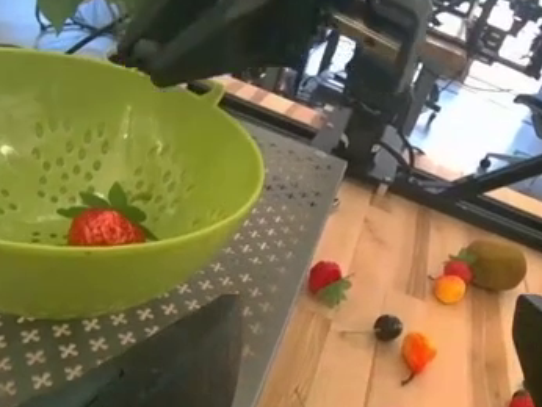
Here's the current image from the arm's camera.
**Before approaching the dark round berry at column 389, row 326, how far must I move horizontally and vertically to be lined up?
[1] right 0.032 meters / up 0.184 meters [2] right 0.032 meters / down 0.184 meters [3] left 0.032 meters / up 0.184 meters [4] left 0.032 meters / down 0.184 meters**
2

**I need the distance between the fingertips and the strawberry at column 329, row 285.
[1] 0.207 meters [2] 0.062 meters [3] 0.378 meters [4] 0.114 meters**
3

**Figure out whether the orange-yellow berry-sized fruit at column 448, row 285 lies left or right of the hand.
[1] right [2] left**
1

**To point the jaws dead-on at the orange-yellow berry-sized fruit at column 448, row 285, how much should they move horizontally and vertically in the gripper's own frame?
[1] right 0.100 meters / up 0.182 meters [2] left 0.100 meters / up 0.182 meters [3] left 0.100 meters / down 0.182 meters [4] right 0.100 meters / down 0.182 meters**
4

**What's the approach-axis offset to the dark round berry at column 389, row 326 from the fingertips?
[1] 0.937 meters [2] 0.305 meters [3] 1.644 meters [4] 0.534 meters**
2

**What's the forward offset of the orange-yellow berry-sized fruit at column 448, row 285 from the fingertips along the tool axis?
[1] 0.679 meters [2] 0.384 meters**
2

